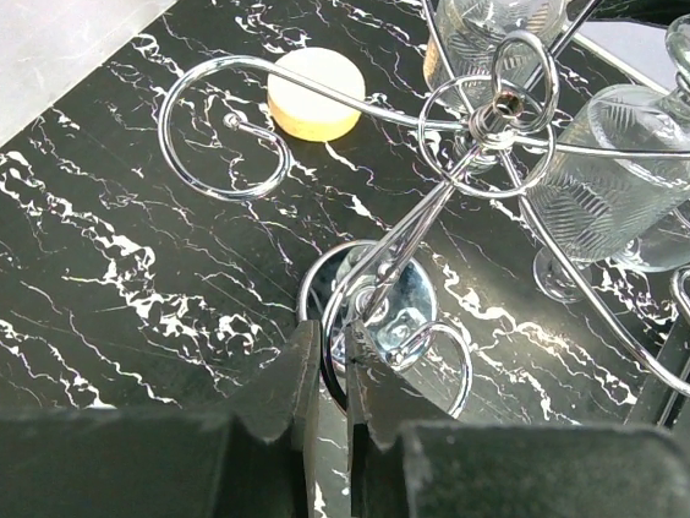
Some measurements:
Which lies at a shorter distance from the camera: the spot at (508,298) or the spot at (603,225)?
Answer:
spot at (603,225)
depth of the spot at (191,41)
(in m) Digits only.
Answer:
0.580
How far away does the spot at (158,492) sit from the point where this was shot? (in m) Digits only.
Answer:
0.034
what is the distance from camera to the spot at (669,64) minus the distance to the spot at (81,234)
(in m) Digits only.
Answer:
0.148
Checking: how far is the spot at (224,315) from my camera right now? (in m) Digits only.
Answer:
0.480
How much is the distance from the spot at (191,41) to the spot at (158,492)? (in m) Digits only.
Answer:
0.639
